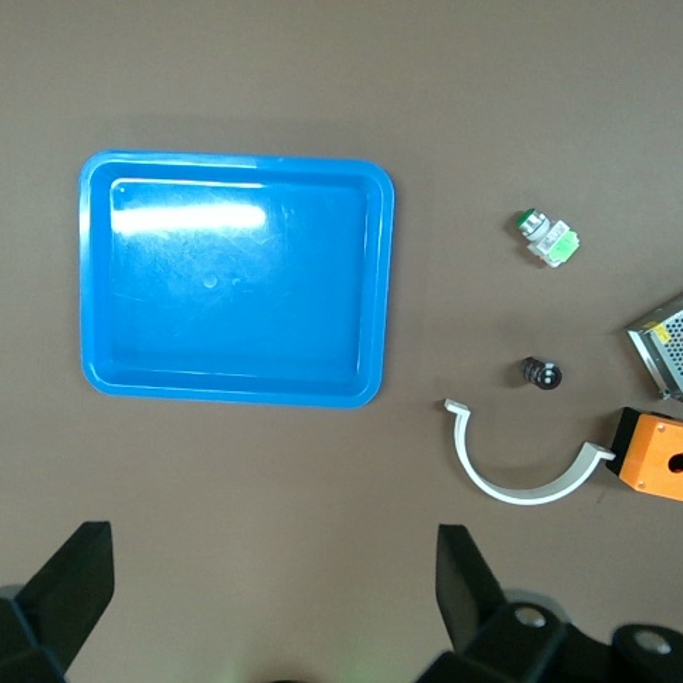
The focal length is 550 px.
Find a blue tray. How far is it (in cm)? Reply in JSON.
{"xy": [236, 271], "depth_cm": 61.8}
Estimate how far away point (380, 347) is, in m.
0.604
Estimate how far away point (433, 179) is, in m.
0.597
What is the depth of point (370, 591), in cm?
67.9
